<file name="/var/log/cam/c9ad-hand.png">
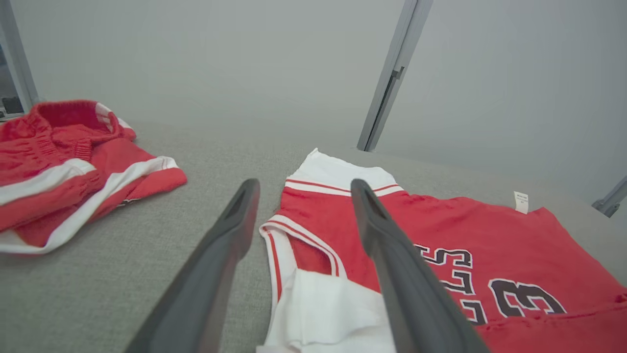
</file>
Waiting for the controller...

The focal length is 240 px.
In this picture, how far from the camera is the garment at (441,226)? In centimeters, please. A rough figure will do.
29 cm
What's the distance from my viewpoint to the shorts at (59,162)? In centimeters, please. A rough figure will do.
21 cm
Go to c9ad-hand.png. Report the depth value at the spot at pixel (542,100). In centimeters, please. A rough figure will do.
71 cm
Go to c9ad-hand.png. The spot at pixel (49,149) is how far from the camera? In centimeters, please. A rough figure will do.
22 cm
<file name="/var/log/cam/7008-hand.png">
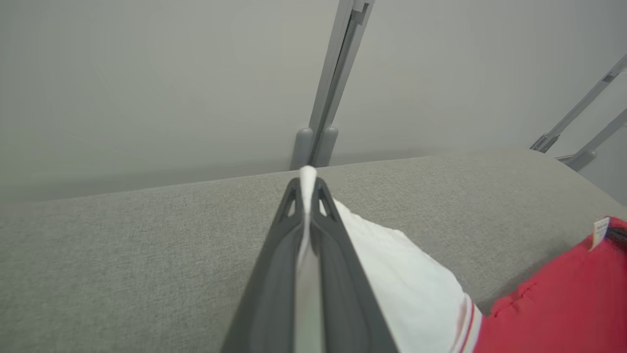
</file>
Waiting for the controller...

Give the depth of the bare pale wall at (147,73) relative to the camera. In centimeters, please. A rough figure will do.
37 cm
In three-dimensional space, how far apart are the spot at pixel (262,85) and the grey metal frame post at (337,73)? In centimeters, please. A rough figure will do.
16 cm
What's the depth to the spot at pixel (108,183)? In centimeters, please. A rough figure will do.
48 cm
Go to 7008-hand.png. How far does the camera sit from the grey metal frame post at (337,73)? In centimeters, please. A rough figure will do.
50 cm
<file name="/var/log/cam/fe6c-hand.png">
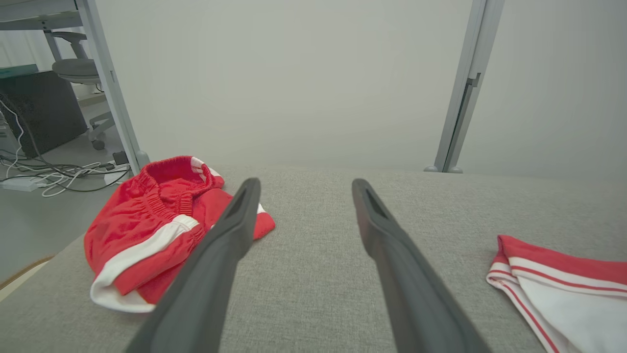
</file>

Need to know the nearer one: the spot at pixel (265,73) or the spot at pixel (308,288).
The spot at pixel (308,288)
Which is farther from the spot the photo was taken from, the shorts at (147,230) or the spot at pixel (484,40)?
The spot at pixel (484,40)
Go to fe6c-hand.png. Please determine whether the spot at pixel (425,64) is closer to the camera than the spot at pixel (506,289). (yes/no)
No
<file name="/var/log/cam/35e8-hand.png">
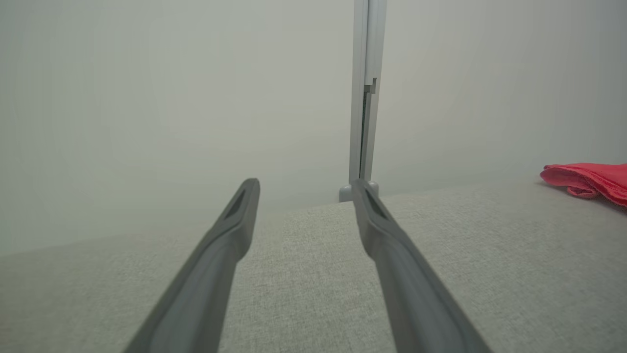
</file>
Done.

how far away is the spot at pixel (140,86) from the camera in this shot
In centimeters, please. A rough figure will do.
45 cm
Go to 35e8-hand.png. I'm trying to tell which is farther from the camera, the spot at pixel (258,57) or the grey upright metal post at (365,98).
The grey upright metal post at (365,98)
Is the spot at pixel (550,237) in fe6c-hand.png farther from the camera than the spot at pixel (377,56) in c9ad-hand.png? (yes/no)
No
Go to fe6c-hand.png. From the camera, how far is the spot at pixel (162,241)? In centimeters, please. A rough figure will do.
21 cm
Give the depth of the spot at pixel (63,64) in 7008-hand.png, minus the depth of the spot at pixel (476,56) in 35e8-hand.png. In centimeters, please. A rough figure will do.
-24 cm
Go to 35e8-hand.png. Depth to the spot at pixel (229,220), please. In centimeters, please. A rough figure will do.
8 cm
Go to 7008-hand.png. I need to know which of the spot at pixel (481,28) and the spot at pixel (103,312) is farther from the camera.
The spot at pixel (481,28)
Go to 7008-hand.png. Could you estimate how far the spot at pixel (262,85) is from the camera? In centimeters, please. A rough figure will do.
45 cm
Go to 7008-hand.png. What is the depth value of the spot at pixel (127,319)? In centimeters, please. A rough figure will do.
14 cm
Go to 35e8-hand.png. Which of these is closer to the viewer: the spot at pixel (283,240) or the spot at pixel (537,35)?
The spot at pixel (283,240)
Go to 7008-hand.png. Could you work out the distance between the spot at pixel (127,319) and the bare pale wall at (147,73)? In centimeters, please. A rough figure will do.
37 cm
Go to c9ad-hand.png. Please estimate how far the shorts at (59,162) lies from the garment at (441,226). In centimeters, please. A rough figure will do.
40 cm
